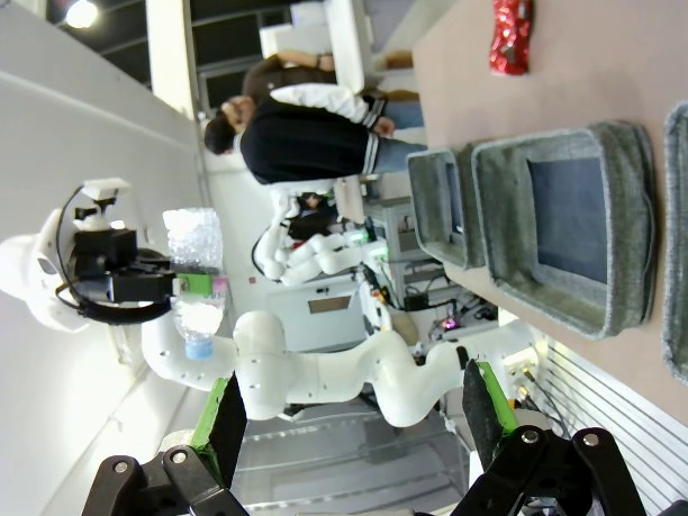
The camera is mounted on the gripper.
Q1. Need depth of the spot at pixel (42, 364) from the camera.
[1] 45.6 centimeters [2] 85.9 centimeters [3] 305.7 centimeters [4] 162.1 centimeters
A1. [4] 162.1 centimeters

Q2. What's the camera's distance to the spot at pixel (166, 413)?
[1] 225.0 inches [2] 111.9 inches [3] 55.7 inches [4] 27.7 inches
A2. [2] 111.9 inches

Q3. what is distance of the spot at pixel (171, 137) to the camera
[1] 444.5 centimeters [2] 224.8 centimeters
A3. [1] 444.5 centimeters

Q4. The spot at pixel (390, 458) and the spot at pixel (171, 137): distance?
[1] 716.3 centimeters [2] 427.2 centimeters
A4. [2] 427.2 centimeters

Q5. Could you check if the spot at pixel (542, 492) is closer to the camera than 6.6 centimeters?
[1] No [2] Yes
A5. [1] No

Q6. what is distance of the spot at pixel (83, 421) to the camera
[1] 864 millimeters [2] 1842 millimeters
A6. [2] 1842 millimeters

